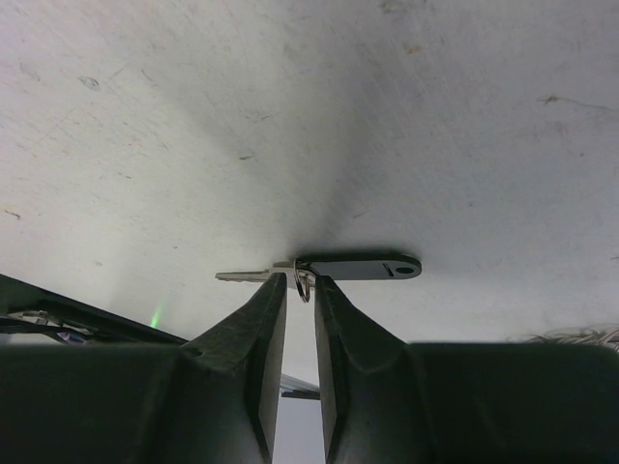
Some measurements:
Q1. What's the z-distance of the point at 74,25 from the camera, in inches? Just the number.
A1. 2.8

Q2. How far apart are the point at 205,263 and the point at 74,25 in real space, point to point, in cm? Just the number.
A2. 11.5

